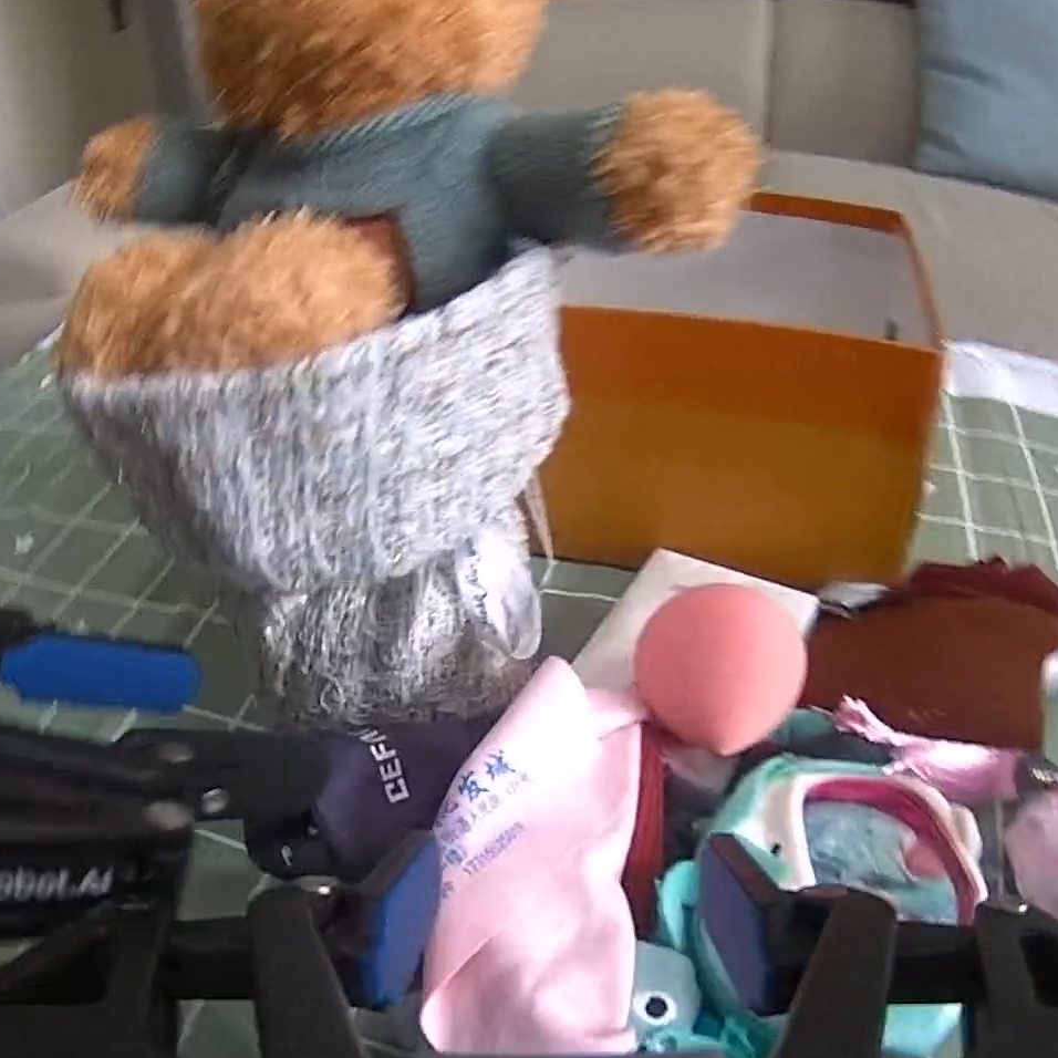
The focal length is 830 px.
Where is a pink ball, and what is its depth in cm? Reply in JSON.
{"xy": [723, 655], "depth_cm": 23.8}
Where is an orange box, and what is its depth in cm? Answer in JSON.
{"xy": [759, 386], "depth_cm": 27.2}
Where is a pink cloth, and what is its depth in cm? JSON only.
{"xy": [531, 941], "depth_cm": 18.6}
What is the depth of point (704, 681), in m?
0.239
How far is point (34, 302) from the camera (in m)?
0.796
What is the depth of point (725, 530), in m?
0.321
